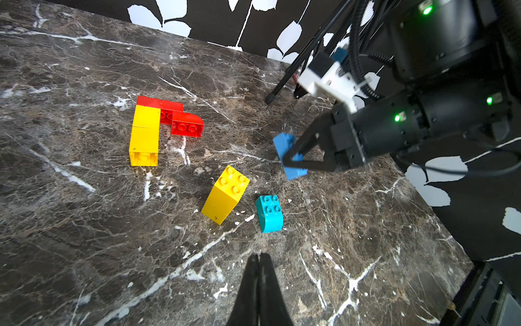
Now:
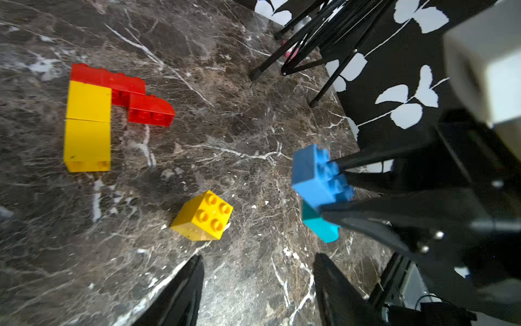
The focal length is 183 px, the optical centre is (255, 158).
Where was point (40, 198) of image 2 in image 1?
[112, 181]
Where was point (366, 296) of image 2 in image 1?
[435, 320]
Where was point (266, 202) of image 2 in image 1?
[289, 200]
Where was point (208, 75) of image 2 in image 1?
[230, 102]
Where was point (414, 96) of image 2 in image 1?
hidden
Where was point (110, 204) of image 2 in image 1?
[156, 189]
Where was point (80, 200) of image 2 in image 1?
[136, 184]
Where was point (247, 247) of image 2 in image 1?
[273, 238]
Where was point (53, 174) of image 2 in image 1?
[121, 166]
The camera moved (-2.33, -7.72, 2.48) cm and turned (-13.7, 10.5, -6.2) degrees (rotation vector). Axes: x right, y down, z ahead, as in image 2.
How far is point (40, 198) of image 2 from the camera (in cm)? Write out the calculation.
Same point in image 1: (112, 181)
Lens distortion: small
Corrected for the turn = (112, 181) rotated by (13.7, -10.5, 6.2) degrees = (47, 116)
Shift in y = 116 − 198 = -82 px
Pixels from centre = 116 − 158 = -42 px
Depth = (focal length × move down − pixels from centre × move ahead) ÷ shift = (183 × (-7.72) − (-42) × 2.48) ÷ (-82) = (-1412.76 − (-104.16)) ÷ (-82) = -1308.6 ÷ (-82) = 16.0 cm
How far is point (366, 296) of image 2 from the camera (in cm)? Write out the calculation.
Same point in image 1: (435, 320)
Lens distortion: small, but non-square pixels can throw off triangulation
Depth by eye ≈ 39.7 cm
